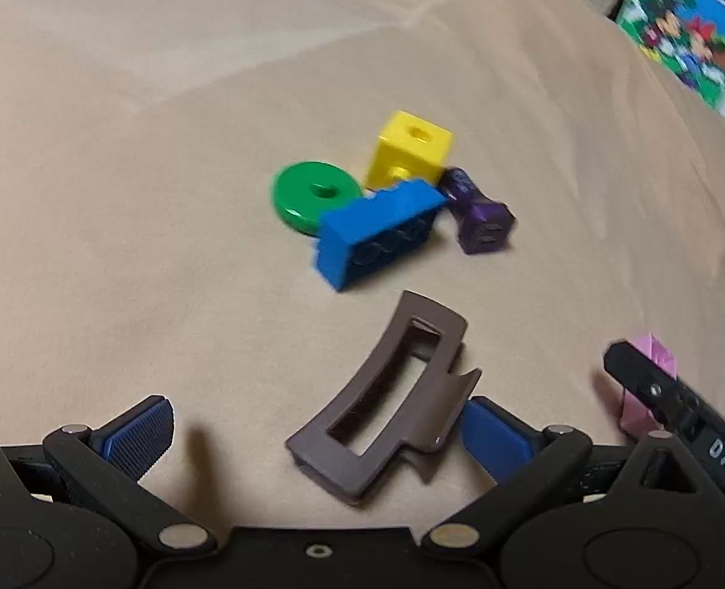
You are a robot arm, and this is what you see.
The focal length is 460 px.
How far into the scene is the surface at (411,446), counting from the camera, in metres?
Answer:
0.183
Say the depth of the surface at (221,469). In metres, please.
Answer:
0.158
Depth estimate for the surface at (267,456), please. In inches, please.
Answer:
6.5
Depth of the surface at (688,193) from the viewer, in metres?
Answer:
0.482
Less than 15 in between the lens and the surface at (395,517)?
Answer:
yep
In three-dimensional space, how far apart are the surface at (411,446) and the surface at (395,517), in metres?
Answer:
0.031
